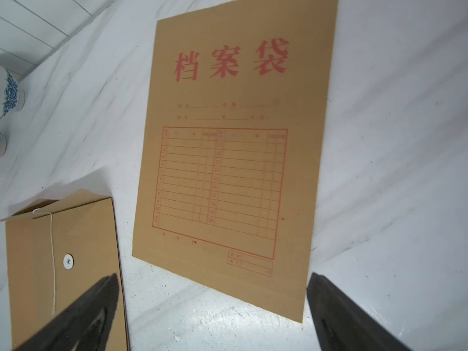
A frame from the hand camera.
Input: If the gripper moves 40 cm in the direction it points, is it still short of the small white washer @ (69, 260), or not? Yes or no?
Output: no
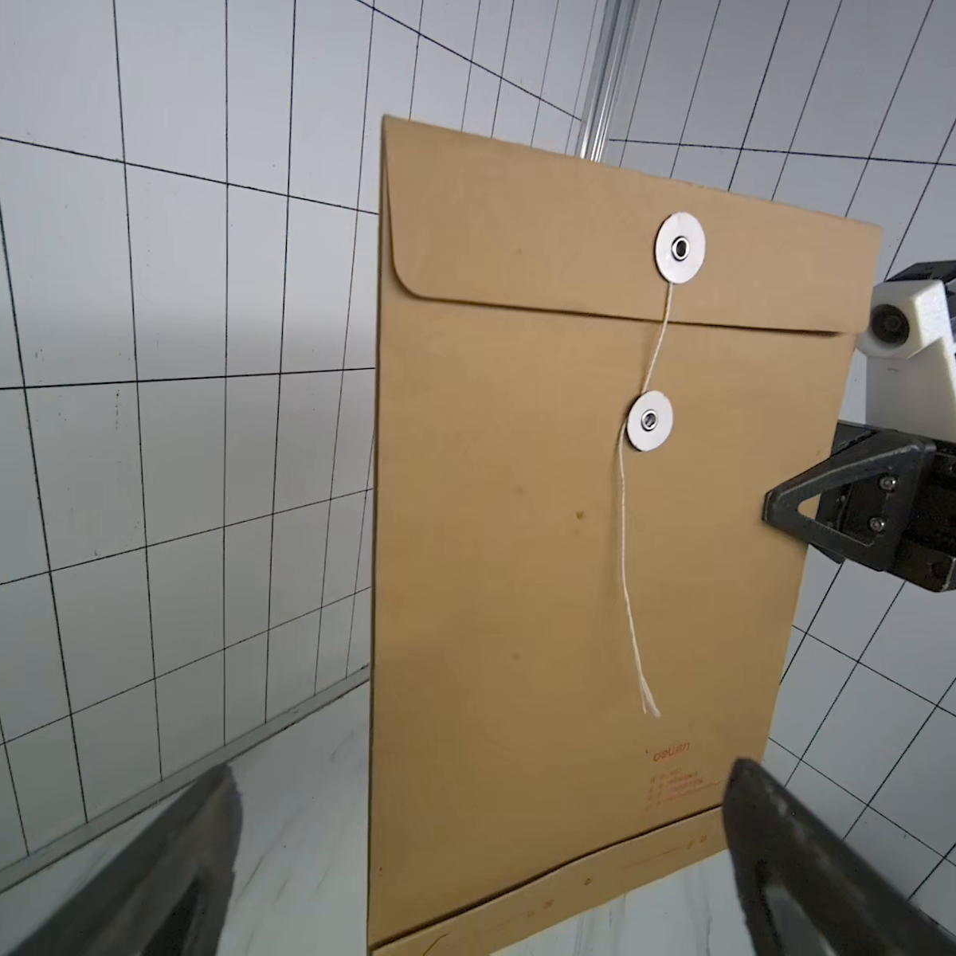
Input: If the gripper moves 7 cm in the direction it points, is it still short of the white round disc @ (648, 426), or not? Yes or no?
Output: yes
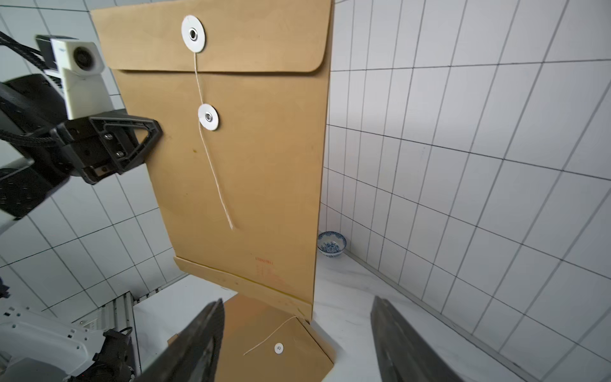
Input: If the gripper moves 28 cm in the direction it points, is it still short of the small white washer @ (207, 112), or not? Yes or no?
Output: no
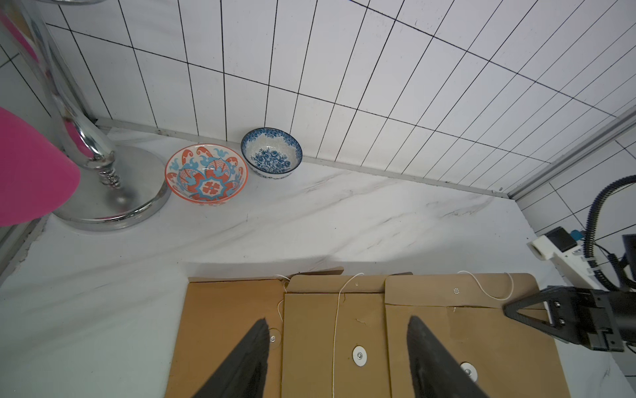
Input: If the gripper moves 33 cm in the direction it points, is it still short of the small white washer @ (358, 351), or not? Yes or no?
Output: no
